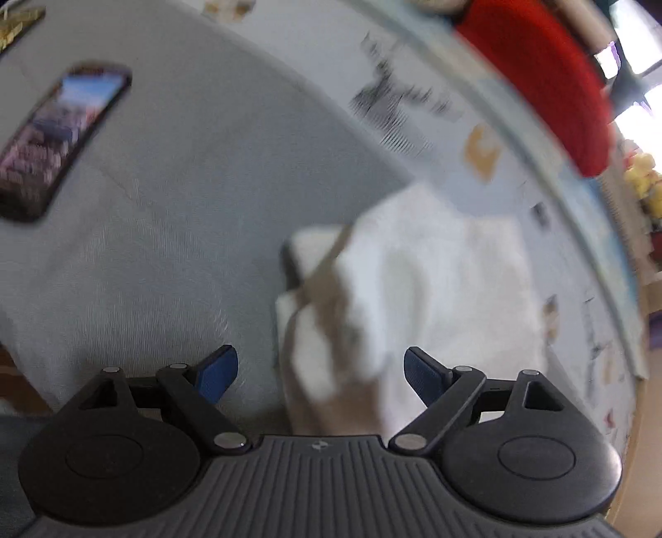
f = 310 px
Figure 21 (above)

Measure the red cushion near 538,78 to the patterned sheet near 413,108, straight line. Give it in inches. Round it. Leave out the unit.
22
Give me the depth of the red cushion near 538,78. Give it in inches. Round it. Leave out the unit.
21
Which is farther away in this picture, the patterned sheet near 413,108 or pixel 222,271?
patterned sheet near 413,108
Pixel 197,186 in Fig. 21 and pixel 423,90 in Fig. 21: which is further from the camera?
pixel 423,90 in Fig. 21
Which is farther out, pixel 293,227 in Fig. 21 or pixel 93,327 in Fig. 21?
pixel 293,227 in Fig. 21
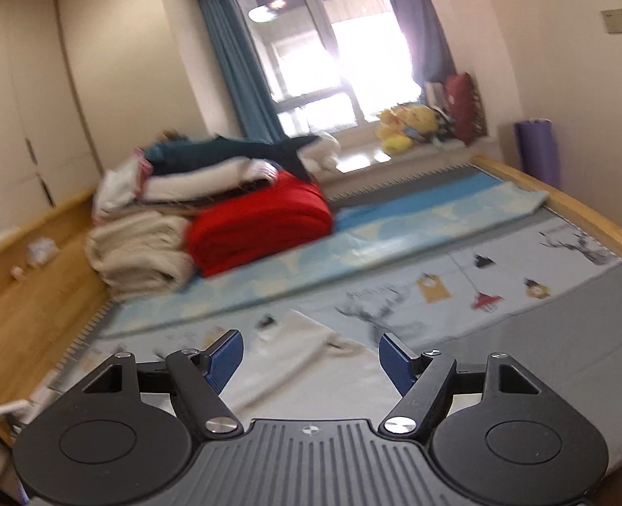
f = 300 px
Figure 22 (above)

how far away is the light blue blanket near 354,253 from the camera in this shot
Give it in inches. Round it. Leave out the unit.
40
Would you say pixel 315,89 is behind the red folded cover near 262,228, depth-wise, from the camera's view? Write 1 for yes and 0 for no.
1
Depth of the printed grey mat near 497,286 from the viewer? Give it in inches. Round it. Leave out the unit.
25
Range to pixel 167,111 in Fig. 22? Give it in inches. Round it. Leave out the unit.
57
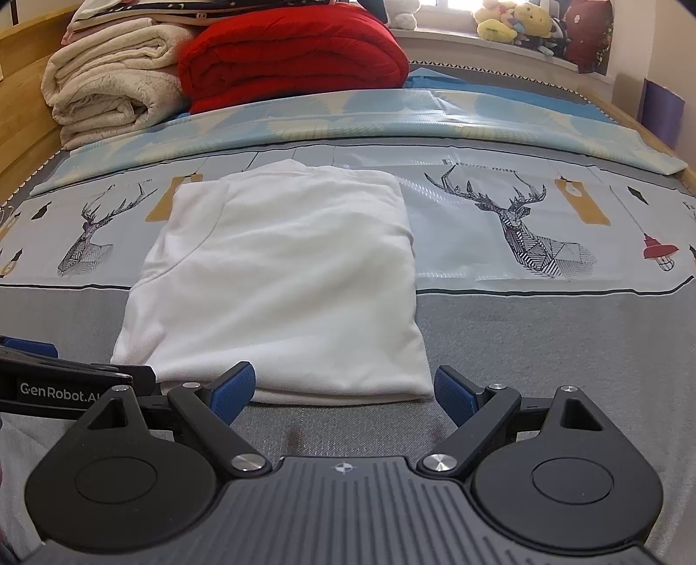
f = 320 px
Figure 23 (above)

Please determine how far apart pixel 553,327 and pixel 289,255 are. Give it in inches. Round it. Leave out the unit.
10
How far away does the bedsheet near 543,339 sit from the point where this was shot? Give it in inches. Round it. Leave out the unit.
10
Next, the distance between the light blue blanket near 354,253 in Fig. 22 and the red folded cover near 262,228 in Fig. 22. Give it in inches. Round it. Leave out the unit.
14
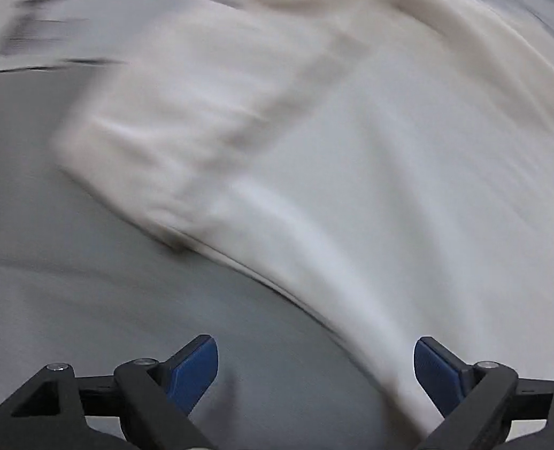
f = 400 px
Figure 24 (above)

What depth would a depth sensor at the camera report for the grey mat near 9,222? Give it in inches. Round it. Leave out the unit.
10
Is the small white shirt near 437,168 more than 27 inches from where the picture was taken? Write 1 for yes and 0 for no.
0
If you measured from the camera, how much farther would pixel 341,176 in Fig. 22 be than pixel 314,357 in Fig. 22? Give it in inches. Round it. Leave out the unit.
37
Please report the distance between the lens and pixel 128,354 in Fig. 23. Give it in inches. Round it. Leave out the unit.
9
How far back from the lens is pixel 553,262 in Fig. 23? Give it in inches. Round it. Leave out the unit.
12
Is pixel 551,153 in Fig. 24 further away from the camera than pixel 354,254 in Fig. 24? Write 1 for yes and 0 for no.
1
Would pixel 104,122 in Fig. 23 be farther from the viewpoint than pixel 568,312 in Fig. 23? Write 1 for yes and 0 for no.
1
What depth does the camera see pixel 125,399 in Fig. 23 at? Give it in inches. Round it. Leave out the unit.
3
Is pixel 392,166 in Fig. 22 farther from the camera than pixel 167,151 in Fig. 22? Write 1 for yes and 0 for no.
1
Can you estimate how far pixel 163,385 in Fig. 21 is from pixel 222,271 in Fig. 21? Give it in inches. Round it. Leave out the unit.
5
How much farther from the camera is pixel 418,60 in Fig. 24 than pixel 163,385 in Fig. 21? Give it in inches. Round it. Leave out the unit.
10
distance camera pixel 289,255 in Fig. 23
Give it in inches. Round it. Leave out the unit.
11
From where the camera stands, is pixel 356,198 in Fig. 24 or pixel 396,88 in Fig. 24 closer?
pixel 356,198 in Fig. 24
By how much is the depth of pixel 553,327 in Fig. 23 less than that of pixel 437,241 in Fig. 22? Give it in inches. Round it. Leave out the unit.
25
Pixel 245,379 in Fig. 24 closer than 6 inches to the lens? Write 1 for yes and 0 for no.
0
